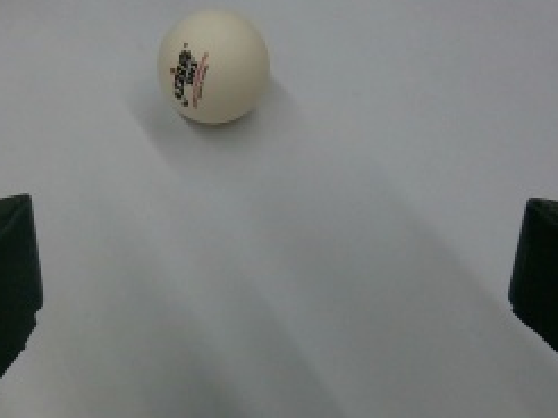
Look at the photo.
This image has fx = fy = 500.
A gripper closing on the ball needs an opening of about four centimetres.
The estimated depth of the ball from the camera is sixteen centimetres.
